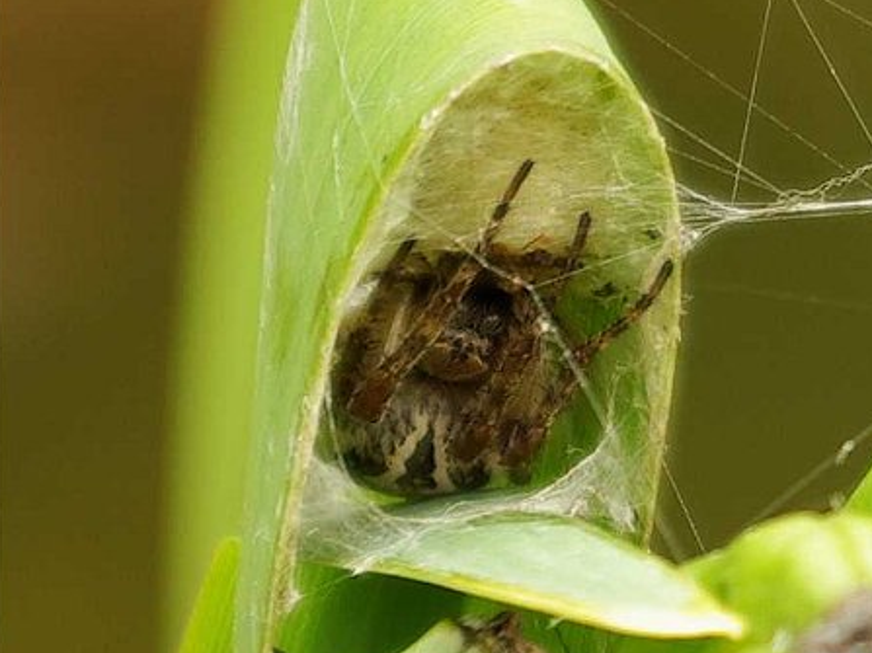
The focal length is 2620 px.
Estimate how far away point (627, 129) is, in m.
0.081
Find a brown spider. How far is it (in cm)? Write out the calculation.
Position in the image: (463, 359)
Edges: (350, 468), (588, 234)
Apparent span = √((588 - 350)² + (468 - 234)²) = 334 px
True span ≈ 1.2 cm
Distance = focal length × true span / apparent span = 2620 × 1.2 / 334 = 9.4 cm
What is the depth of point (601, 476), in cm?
8.8
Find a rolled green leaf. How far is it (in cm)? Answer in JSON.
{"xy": [445, 269], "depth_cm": 9.3}
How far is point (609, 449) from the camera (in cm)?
8.8
